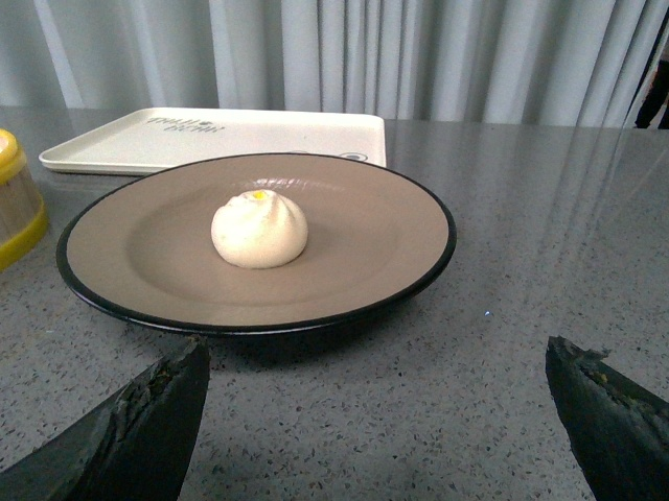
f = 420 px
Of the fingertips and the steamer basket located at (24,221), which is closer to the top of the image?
The steamer basket located at (24,221).
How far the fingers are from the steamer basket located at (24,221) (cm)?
31.0 cm.
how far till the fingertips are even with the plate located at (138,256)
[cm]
13.2 cm.
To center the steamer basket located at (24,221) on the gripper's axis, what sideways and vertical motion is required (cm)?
23.4 cm to the left; 5.9 cm down.
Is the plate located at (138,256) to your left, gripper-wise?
Yes.
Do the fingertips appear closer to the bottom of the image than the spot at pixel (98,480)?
No.
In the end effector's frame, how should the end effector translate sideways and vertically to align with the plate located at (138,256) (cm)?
12.2 cm to the left; 5.1 cm down.
